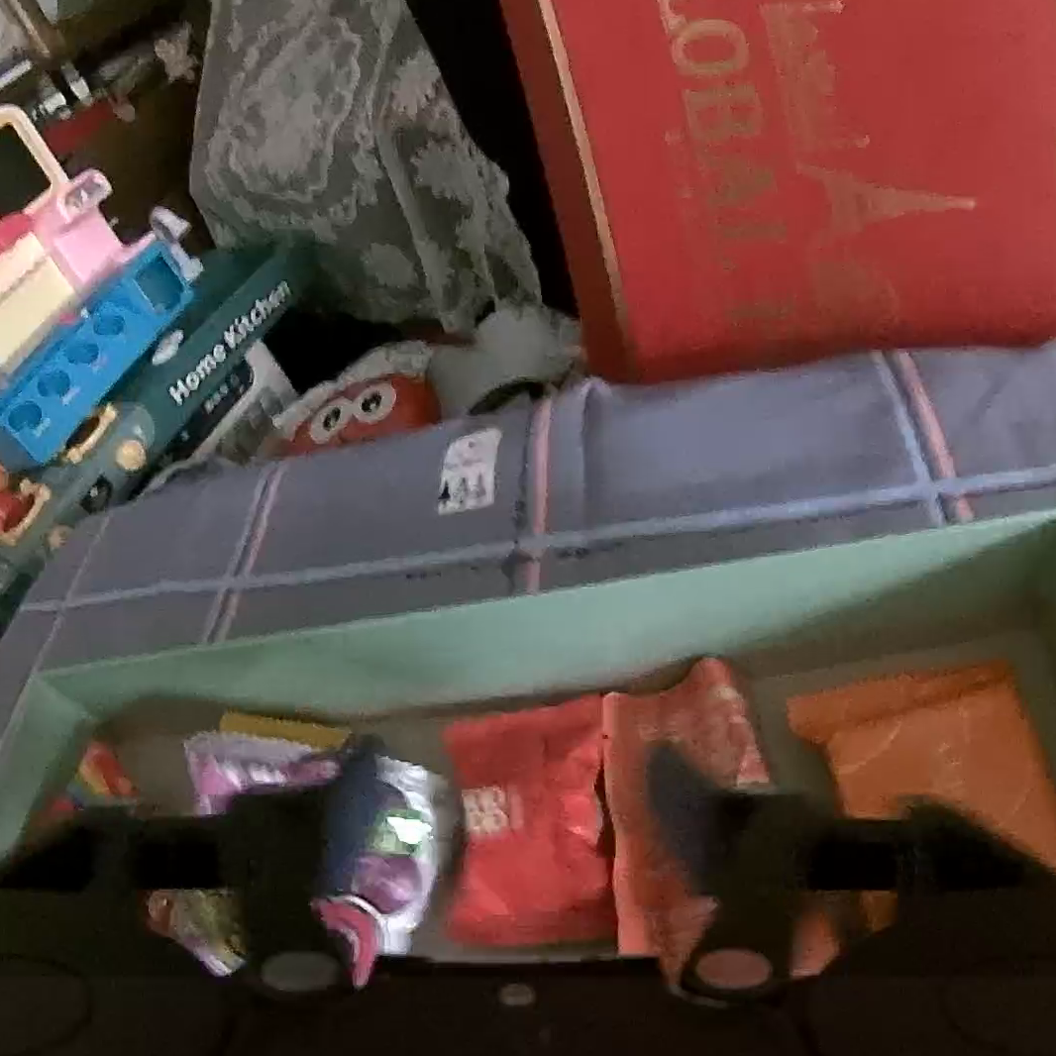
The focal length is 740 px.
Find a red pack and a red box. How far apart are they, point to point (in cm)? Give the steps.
Red pack: pixel (537, 864), depth: about 19.1 cm
Red box: pixel (807, 139), depth: about 29.5 cm
Gap across the image: about 32.5 cm
Depth gap = 29.5 - 19.1 = 10.4 cm
Straight-line distance = sqrt(gap across the image^2 + depth gap^2) = sqrt(32.5^2 + 10.4^2) = 34.1 cm
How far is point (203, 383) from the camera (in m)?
0.704
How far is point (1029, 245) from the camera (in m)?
0.273
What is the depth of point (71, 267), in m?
0.679
